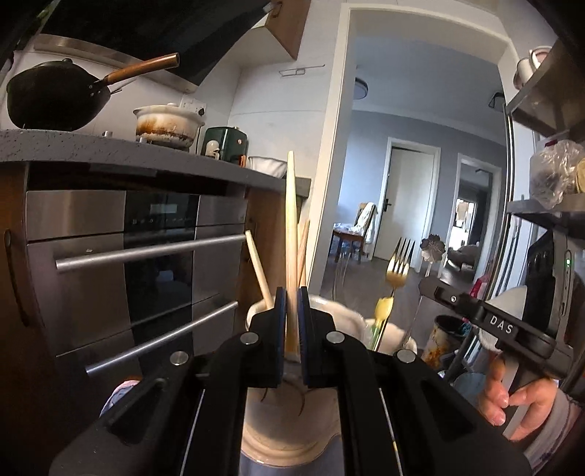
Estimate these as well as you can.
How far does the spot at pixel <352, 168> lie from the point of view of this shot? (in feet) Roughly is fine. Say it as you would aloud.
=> Twelve feet.
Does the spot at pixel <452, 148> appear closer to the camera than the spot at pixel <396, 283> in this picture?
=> No.
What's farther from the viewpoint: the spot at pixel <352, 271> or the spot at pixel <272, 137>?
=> The spot at pixel <352, 271>.
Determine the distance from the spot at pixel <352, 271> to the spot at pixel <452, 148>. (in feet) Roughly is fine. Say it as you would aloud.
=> Nine feet.
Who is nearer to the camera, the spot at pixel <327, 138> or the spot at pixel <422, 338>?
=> The spot at pixel <327, 138>.
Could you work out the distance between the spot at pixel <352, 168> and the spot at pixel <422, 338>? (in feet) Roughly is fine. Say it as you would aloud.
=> Ten feet.
